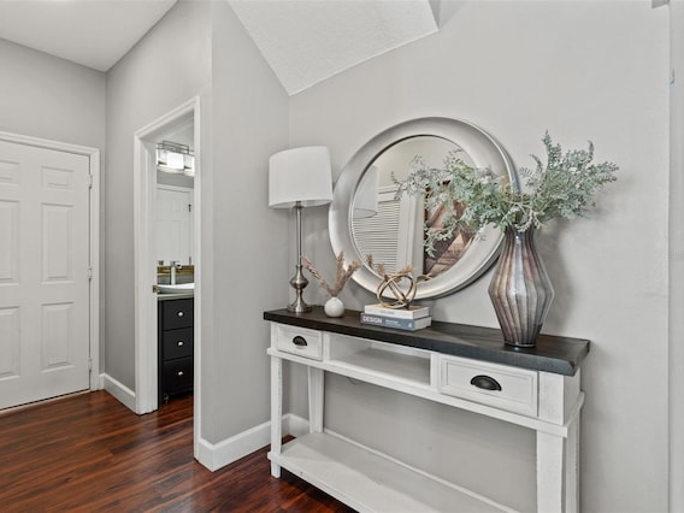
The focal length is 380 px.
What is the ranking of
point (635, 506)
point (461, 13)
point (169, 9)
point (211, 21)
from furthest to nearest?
1. point (169, 9)
2. point (211, 21)
3. point (461, 13)
4. point (635, 506)

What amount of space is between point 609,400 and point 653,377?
0.51 ft

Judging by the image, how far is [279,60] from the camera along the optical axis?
220 cm

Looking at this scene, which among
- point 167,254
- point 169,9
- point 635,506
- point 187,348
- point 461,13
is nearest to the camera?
point 635,506

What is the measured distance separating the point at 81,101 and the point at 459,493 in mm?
3737

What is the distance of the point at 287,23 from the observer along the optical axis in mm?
2014

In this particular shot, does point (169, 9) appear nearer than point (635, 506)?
No

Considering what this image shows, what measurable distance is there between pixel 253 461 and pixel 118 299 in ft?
5.71

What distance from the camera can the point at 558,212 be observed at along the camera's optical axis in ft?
4.33

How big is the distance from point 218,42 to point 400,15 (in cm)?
98

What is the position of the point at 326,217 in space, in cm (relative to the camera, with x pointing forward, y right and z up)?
(218, -9, 23)

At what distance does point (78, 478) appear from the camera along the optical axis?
1856 mm

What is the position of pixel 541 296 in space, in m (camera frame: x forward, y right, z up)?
(1.23, 0.63, -0.13)

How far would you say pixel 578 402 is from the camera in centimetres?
133

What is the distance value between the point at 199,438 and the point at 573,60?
2.47 metres

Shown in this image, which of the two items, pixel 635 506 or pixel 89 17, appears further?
pixel 89 17

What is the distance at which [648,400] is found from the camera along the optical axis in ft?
4.24

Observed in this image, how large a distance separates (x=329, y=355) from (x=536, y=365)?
2.80 ft

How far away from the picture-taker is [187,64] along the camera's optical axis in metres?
2.21

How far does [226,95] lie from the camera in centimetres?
204

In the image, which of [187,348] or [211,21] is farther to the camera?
[187,348]

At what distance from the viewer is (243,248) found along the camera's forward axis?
2130mm

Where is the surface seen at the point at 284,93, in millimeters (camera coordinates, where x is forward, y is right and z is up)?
(2344, -361, 1022)
